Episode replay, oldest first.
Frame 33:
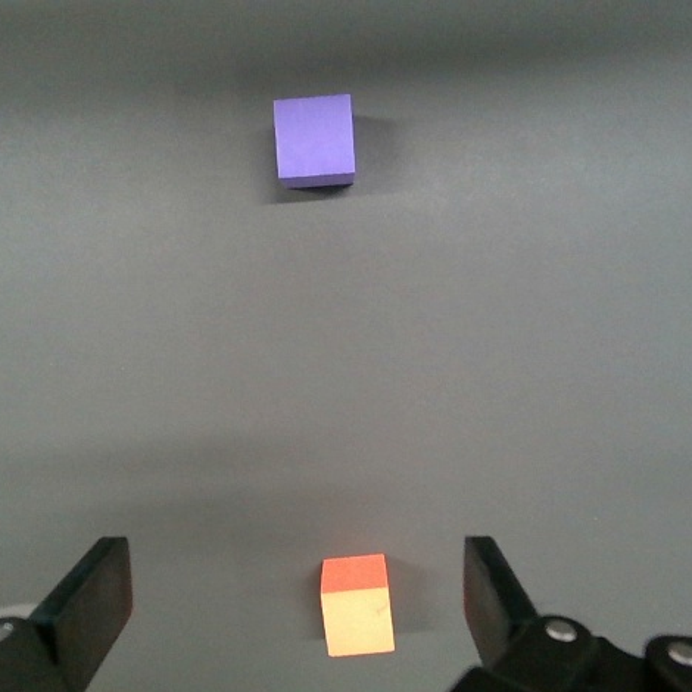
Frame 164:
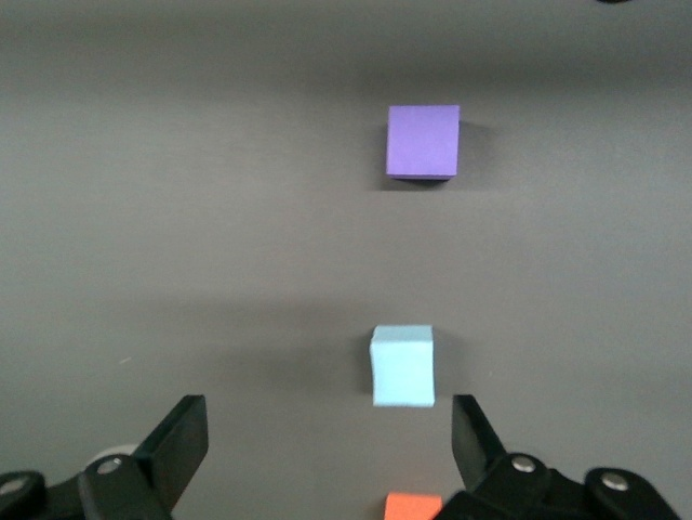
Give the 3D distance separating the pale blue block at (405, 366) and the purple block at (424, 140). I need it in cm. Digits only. 20.5
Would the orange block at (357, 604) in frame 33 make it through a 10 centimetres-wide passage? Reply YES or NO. YES
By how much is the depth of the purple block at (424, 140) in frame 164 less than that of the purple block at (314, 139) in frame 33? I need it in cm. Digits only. 7.9
